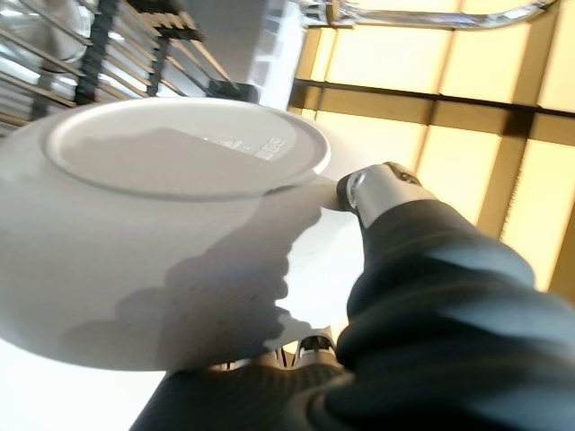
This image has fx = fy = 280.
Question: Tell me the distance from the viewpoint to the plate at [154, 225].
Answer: ~9.5 cm

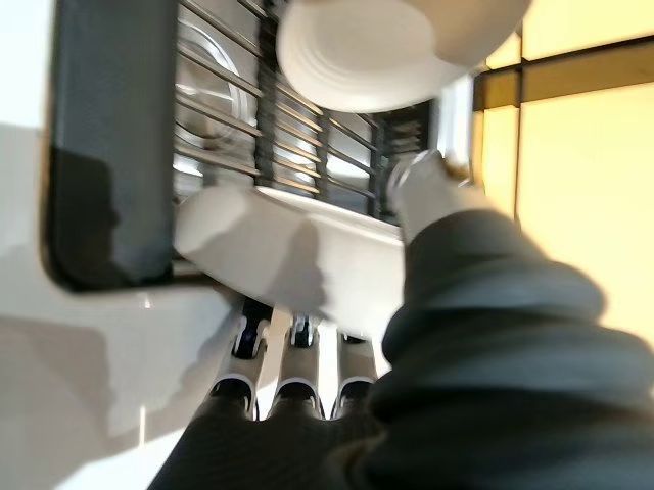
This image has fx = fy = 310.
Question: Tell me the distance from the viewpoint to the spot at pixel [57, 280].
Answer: ~9.2 cm

